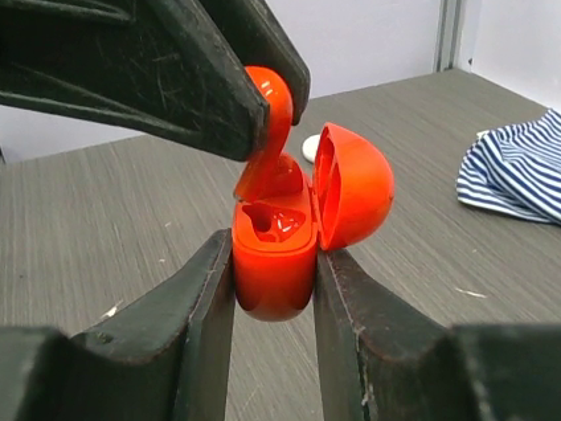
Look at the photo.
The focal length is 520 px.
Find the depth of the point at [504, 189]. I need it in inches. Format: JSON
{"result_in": 20.1}
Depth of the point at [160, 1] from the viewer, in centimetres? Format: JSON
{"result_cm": 9.7}
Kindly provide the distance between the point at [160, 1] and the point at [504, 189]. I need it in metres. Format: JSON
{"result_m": 0.479}
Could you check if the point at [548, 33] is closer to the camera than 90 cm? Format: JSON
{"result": true}
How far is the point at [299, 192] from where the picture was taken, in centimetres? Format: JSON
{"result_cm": 13.6}
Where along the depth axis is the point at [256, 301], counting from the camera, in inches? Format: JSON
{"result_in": 4.9}
